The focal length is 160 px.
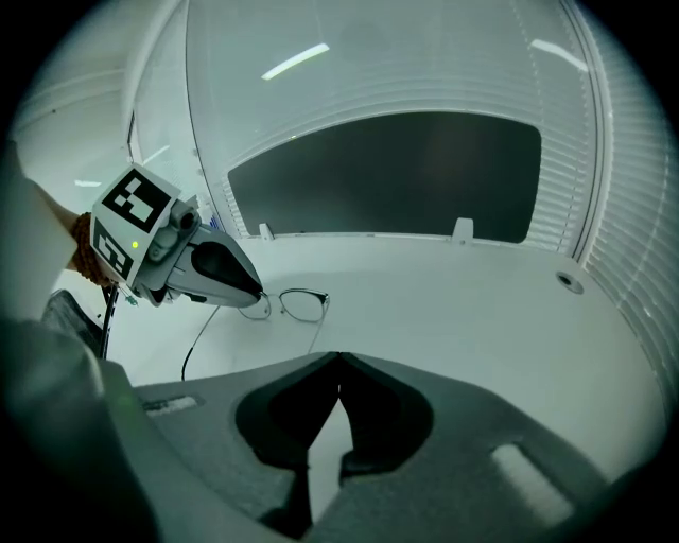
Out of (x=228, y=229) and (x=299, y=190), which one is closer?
(x=299, y=190)

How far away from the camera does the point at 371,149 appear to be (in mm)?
263

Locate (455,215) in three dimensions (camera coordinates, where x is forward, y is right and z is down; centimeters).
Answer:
(27.7, 23.3, -11.1)

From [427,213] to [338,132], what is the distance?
0.803ft

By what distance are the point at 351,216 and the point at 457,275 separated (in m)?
0.25

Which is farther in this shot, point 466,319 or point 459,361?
point 466,319

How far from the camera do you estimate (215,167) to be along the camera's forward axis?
45.5 centimetres

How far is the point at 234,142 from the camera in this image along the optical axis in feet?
1.24

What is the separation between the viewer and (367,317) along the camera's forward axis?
193 millimetres

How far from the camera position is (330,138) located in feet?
0.90

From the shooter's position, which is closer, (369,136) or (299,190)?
(369,136)

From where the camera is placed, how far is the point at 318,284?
266 mm

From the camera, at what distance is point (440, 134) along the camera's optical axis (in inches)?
7.99

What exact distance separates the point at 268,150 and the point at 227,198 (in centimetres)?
34.2

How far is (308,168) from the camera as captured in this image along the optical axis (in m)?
0.33

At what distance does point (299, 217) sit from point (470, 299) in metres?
0.42

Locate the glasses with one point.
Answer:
(301,307)

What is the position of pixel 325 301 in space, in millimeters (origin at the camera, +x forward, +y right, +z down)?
(229, -23, 46)
